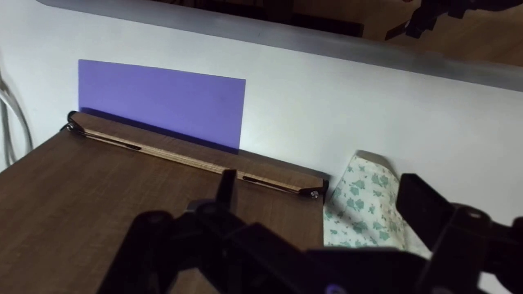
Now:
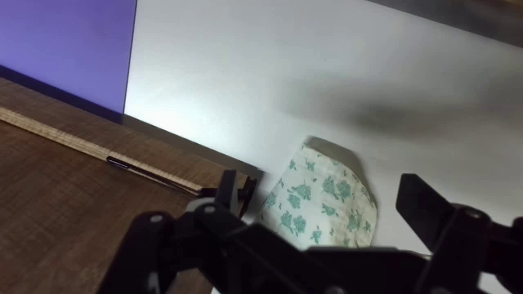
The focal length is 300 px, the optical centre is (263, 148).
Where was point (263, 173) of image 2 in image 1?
[330, 176]
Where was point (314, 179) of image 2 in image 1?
[365, 176]
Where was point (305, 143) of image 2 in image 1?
[356, 155]
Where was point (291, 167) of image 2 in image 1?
[350, 170]
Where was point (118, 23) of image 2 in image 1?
[234, 95]
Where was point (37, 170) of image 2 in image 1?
[211, 188]
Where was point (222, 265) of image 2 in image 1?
on the gripper
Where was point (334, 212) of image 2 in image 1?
[381, 194]
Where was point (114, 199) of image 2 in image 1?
[255, 200]
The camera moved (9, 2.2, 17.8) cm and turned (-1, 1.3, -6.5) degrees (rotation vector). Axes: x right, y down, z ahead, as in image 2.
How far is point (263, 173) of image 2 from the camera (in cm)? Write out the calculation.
Same point in image 1: (330, 176)
Lens distortion: small
Corrected for the turn = (330, 176) rotated by (1, -1.3, 6.5) degrees = (320, 178)
Parallax in x = 320 - 263 = 57 px
Pixels from centre = 320 - 263 = 57 px
Depth = (focal length * move right - pixels from centre * move ahead) / parallax = (300 * 9 - 57 * 17.8) / 57 = (2700 - 1014.6) / 57 = 1685.4 / 57 = 29.6 cm
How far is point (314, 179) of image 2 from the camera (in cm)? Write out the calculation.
Same point in image 1: (365, 176)
Lens distortion: small
Corrected for the turn = (365, 176) rotated by (1, -1.3, 6.5) degrees = (354, 181)
Parallax in x = 354 - 314 = 40 px
Pixels from centre = 354 - 263 = 91 px
Depth = (focal length * move right - pixels from centre * move ahead) / parallax = (300 * 9 - 91 * 17.8) / 40 = (2700 - 1619.8) / 40 = 1080.2 / 40 = 27.0 cm
